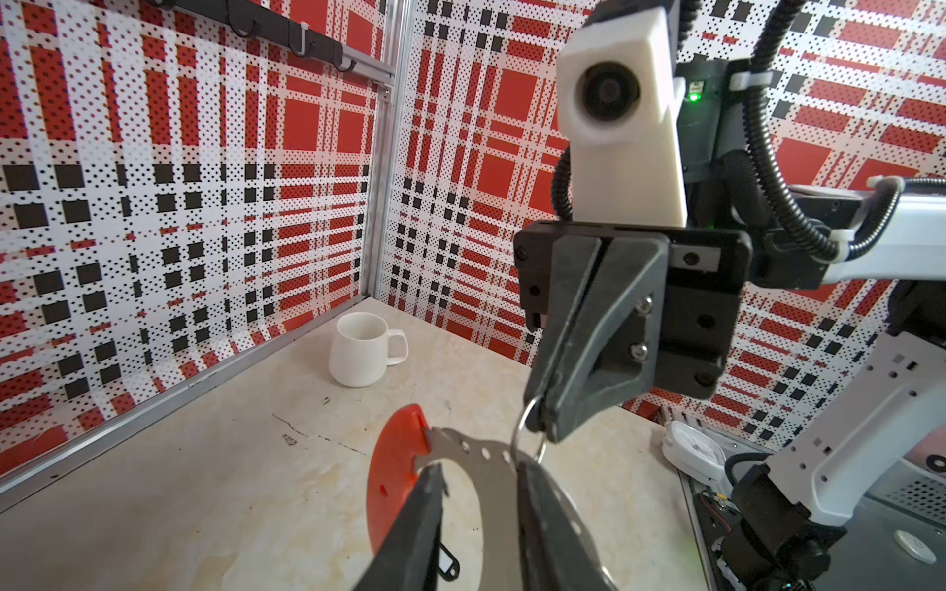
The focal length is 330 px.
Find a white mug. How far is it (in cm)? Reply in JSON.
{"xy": [360, 350], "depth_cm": 51.8}
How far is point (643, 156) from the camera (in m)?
0.133
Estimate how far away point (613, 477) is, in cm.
52.0
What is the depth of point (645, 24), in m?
0.102
